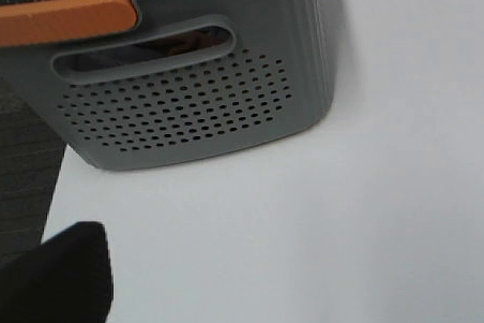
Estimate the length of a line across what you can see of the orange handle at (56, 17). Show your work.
True size: about 2.6 cm
Edge pixels: (54, 0), (59, 42)
Size in pixels = sqrt((59 - 54)^2 + (42 - 0)^2) = 42 px
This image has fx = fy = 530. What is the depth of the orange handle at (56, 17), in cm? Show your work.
Depth = focal length * true size / size in pixels = 530 * 2.6 / 42 = 32.8 cm
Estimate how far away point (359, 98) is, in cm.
48.8
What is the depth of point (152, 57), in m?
0.38
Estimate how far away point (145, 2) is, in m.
0.32
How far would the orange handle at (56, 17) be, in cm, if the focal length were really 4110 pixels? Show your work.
Depth = focal length * true size / size in pixels = 4110 * 2.6 / 42 = 254.4 cm
